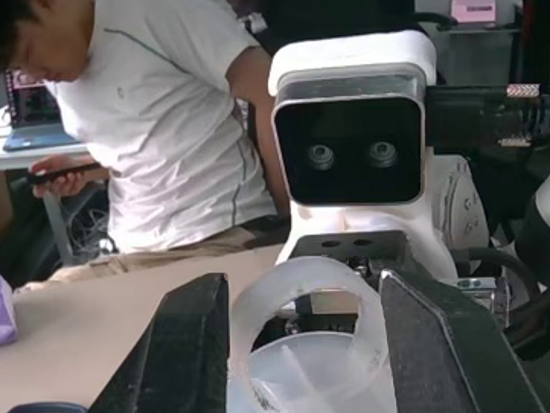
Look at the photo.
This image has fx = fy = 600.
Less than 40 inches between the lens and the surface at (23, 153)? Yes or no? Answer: no
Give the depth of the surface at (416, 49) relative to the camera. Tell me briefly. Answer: 6.4 inches, roughly.
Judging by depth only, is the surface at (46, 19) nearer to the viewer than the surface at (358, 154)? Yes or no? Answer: no
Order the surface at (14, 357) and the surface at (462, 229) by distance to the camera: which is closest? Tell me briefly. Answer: the surface at (462, 229)
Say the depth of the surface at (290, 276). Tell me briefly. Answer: Approximately 6.2 inches.
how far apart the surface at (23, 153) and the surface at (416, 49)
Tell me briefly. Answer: I'd say 52.1 inches.
